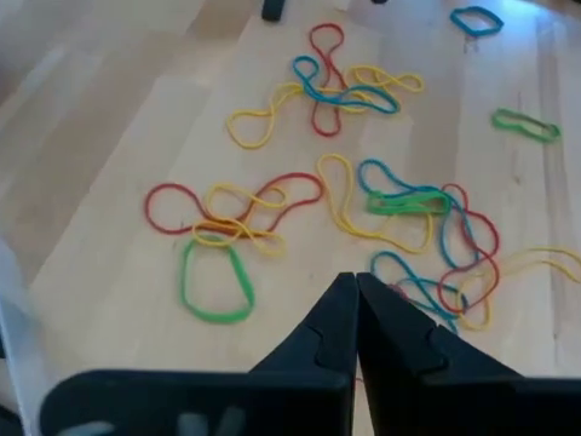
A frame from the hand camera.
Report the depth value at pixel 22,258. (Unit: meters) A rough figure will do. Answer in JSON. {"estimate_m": 0.26}
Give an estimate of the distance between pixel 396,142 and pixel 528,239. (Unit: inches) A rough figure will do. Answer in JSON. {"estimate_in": 6}
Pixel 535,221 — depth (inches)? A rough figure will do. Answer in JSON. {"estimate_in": 14}
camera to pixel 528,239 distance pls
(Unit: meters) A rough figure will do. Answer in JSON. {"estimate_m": 0.34}
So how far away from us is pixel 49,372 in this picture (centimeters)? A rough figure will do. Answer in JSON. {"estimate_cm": 24}
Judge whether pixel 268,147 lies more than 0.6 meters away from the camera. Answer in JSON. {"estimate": false}
